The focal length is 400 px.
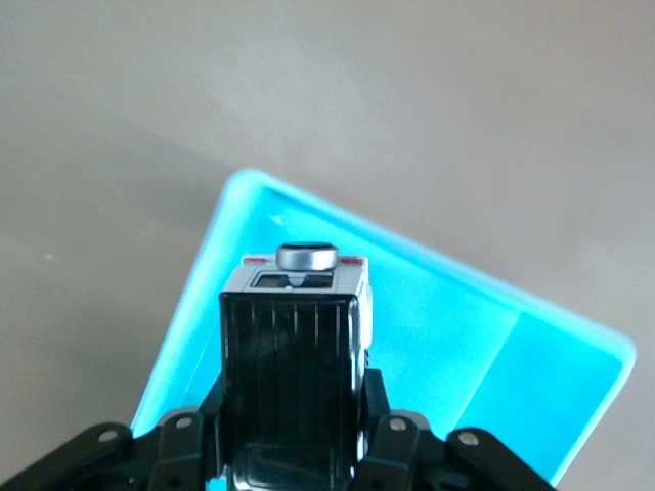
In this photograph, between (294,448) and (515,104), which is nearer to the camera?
(294,448)

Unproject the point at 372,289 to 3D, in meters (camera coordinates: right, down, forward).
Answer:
(0.033, 0.034, 0.316)

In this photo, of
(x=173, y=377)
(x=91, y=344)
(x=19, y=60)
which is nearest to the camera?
(x=173, y=377)

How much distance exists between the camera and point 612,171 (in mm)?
303

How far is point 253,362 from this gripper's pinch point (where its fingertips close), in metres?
0.049

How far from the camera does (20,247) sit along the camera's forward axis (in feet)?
0.997

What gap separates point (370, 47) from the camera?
0.926 feet

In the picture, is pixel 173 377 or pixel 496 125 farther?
pixel 496 125

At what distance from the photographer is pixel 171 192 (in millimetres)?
299

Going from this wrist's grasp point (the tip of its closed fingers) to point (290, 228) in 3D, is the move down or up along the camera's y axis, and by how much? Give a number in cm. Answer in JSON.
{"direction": "up", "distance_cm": 7.4}

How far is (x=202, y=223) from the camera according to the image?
0.303m

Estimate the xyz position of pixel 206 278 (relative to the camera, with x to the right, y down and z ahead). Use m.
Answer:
(-0.072, 0.018, 0.230)

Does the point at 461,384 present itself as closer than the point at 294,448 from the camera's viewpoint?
No

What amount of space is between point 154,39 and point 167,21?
1.5cm

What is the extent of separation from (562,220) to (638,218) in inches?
2.40

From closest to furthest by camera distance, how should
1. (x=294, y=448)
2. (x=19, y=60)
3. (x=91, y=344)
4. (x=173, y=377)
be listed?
1. (x=294, y=448)
2. (x=173, y=377)
3. (x=19, y=60)
4. (x=91, y=344)

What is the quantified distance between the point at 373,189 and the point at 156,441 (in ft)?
0.748

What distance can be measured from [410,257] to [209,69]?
20.5 cm

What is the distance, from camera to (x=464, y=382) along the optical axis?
33.1cm

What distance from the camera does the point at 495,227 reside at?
1.014ft

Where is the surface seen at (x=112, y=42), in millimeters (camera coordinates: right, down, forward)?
(-154, -145, 278)

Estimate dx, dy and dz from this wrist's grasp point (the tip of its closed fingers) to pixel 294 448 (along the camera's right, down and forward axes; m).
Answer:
(0.000, 0.004, -0.040)

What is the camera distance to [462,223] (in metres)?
0.308

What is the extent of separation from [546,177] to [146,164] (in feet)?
0.994

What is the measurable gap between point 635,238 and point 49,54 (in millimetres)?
462

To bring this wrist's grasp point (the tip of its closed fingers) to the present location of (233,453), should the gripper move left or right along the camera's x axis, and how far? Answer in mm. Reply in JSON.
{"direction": "left", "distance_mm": 20}

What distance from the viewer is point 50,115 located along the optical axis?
286 mm
